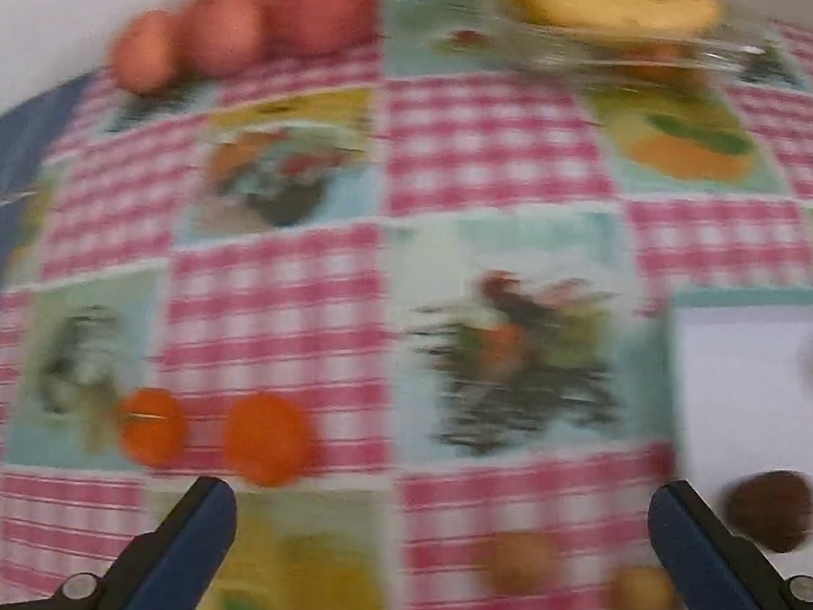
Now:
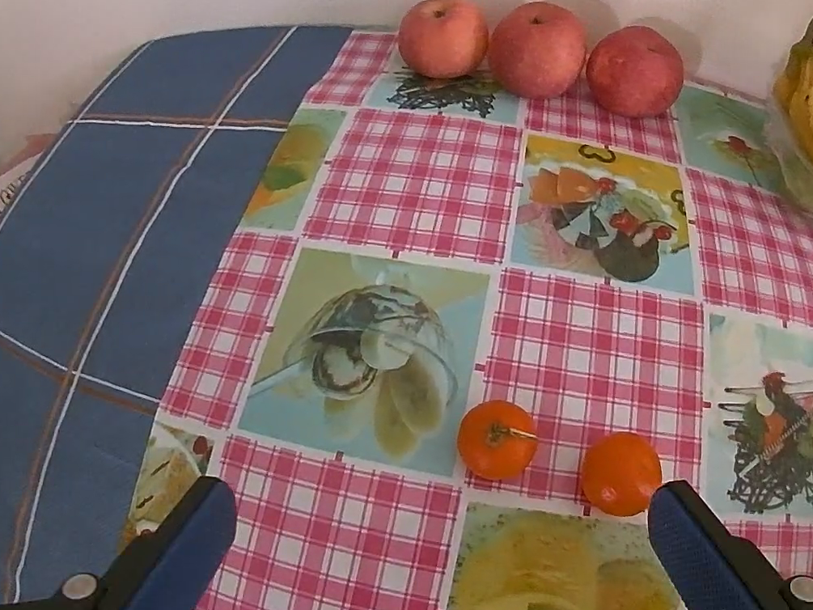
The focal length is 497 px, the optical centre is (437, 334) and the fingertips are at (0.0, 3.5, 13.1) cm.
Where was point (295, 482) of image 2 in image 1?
[40, 500]
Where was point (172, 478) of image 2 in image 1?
out of view
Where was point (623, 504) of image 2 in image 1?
[270, 474]
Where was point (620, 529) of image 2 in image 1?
[292, 500]
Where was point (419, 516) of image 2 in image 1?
[117, 512]
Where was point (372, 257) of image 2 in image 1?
[79, 284]
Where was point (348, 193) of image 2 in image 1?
[68, 231]
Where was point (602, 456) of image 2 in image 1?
[235, 426]
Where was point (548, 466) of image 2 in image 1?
[215, 443]
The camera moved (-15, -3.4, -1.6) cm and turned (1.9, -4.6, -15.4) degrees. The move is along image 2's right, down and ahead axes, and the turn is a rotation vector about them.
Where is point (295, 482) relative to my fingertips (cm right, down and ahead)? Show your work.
Match in image 1: (40, 500)
Lens distortion: too large to triangulate
Depth ≈ 22.8 cm
Right of the camera ≈ -6.9 cm
Down from the camera ≈ 7.2 cm
Offset = (right, down, depth) - fingertips = (-6.9, 7.2, 22.8) - (0.0, 3.5, 13.1) = (-6.9, 3.7, 9.7) cm
Between the fingers? no
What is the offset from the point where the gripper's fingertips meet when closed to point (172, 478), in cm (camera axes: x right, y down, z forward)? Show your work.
Match in image 1: out of view, so can't triangulate
Depth ≈ 22.7 cm
Right of the camera ≈ -13.9 cm
Down from the camera ≈ 7.5 cm
Offset = (right, down, depth) - fingertips = (-13.9, 7.5, 22.7) - (0.0, 3.5, 13.1) = (-13.9, 4.0, 9.6) cm
Between the fingers? no
